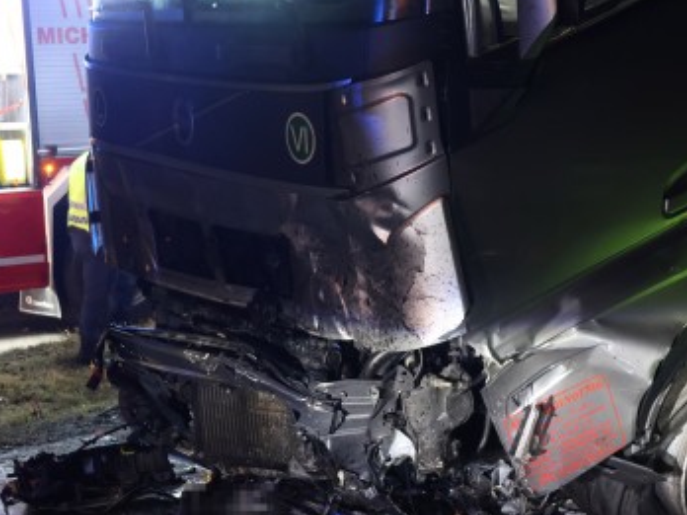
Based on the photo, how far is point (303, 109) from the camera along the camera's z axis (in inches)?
176

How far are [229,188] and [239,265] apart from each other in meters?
0.28

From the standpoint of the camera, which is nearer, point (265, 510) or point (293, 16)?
point (293, 16)

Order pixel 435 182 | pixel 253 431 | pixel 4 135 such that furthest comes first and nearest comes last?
pixel 4 135 > pixel 253 431 > pixel 435 182

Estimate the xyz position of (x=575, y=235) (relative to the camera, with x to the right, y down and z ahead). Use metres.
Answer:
(0.74, -0.07, 4.60)

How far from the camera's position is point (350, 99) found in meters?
4.33

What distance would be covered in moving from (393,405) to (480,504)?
547mm

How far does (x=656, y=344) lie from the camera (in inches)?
187

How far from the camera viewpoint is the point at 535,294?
14.9 feet

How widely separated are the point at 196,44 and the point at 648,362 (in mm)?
1839

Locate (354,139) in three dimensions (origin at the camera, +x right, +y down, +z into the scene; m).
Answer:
(0.03, -0.35, 4.34)

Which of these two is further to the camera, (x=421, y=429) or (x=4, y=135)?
(x=4, y=135)

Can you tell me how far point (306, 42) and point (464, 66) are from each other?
0.49 metres

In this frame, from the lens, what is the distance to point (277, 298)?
4.81 meters

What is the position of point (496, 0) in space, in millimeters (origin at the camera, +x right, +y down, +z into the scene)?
(463, -776, 4405)

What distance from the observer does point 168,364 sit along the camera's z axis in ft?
17.3

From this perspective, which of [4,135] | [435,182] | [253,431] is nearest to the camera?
[435,182]

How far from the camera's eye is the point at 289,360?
193 inches

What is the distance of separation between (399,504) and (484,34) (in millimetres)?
1602

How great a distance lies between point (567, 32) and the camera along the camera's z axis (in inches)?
175

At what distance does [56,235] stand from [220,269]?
18.3 ft

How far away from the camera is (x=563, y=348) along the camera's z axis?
15.2 feet
